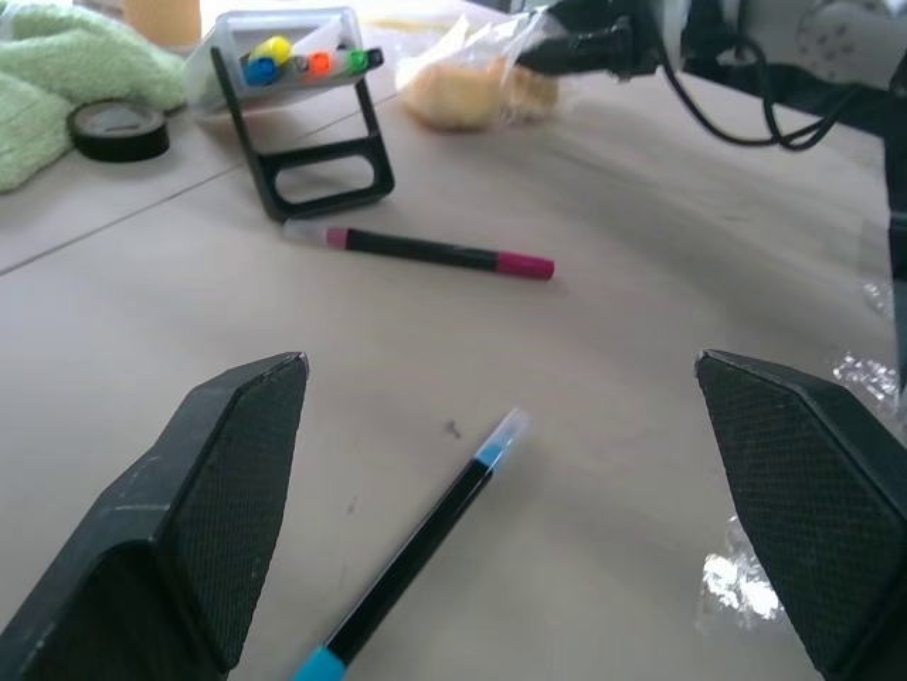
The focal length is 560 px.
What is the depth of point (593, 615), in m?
0.175
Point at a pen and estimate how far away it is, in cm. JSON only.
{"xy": [337, 237], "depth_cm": 29.5}
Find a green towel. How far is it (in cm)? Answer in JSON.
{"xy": [67, 57], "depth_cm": 31.3}
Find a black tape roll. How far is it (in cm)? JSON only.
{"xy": [115, 131], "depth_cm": 31.7}
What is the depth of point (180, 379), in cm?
21.6
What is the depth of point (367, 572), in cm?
17.6
